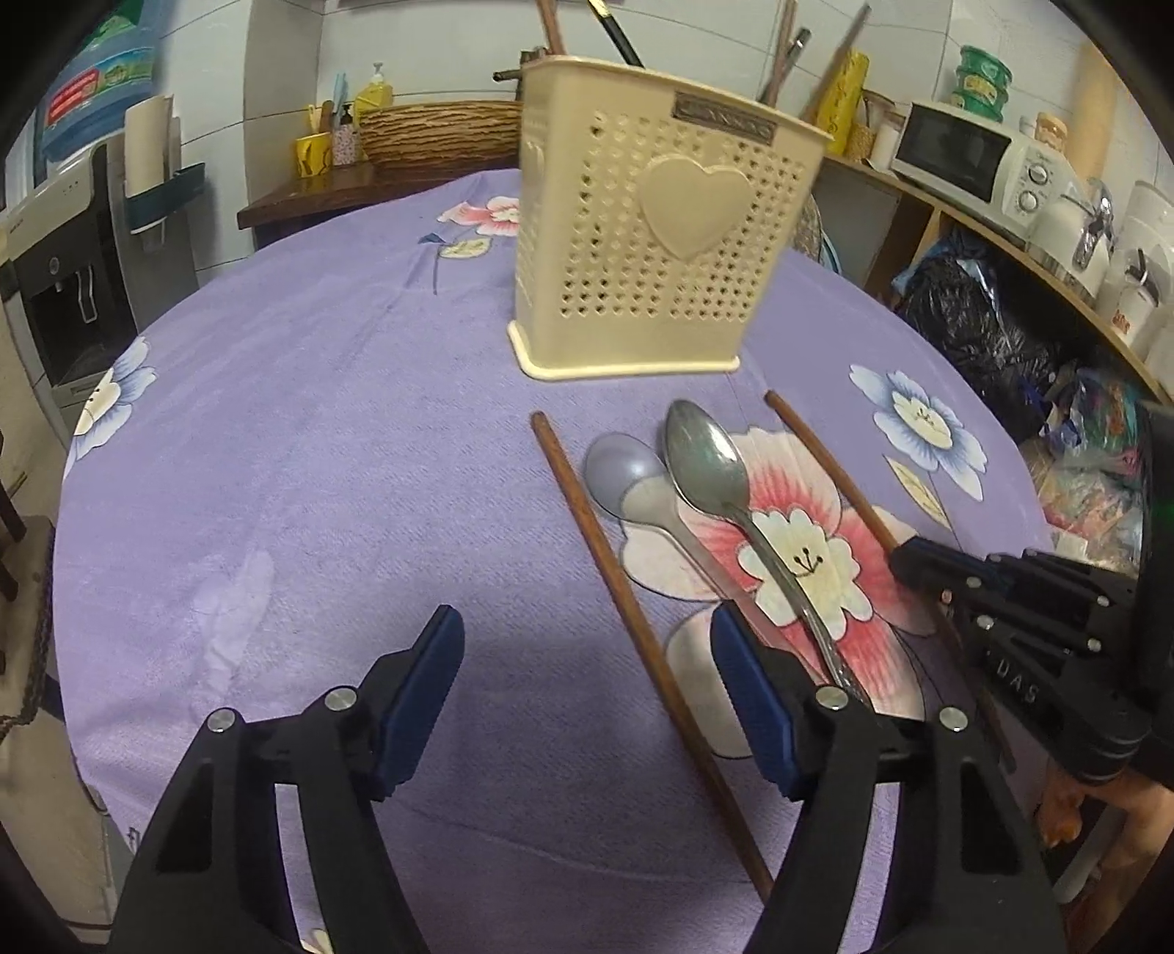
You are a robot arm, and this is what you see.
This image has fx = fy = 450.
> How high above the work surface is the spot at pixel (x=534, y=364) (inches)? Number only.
0.0
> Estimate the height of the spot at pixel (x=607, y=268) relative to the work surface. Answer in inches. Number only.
2.3
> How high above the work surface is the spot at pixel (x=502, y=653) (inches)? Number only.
0.0
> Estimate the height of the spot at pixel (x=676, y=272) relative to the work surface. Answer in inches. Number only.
2.4
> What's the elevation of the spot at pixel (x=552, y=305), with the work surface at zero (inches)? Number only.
1.6
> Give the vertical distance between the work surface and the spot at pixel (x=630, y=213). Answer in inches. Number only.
3.5
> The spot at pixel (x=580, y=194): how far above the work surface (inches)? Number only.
3.7
